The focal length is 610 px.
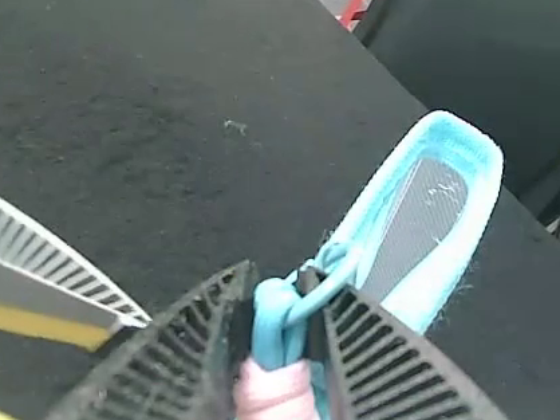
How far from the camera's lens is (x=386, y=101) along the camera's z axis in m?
0.527

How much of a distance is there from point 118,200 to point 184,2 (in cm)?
22.4

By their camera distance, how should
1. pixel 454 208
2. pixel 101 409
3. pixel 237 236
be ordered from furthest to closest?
pixel 237 236, pixel 454 208, pixel 101 409

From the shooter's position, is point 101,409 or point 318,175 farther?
point 318,175

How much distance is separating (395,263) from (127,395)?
7.9 cm

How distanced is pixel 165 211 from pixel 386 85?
250 mm

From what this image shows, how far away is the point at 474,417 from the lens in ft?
0.280

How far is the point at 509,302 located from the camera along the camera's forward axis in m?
0.429

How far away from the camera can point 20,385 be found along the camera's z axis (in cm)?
31.2

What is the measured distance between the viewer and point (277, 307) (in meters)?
0.116

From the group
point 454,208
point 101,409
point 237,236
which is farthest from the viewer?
point 237,236

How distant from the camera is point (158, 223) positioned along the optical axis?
0.388 metres

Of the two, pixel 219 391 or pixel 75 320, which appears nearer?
pixel 219 391

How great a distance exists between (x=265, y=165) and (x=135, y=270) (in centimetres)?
12.6

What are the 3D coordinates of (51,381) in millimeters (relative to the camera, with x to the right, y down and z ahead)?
(-113, 85, 317)

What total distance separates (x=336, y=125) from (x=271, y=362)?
388 mm

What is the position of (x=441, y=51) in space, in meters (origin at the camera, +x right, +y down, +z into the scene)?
(0.190, -0.186, 0.697)

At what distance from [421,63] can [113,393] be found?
2.261 feet

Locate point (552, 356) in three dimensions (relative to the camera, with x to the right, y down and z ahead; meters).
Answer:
(0.185, 0.099, 0.411)

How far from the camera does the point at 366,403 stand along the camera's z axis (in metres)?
0.090

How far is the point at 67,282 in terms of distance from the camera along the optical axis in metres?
0.171

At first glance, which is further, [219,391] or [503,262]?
[503,262]

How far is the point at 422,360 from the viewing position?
0.315 feet
